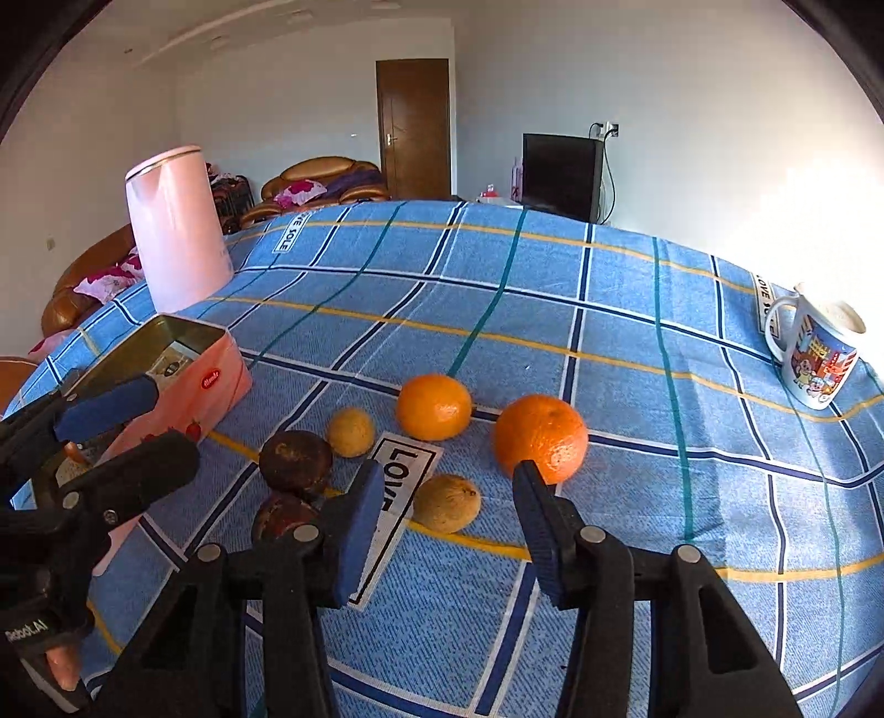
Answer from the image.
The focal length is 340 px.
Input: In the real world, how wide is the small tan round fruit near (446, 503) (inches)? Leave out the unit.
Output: 1.1
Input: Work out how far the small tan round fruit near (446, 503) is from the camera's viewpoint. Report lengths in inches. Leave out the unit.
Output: 5.3
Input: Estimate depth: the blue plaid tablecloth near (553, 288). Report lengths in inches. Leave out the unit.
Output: 12.1
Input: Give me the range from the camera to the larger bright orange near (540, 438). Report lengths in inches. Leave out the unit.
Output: 5.7
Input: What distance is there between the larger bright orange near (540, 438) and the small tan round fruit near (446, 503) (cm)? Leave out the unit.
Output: 5.0
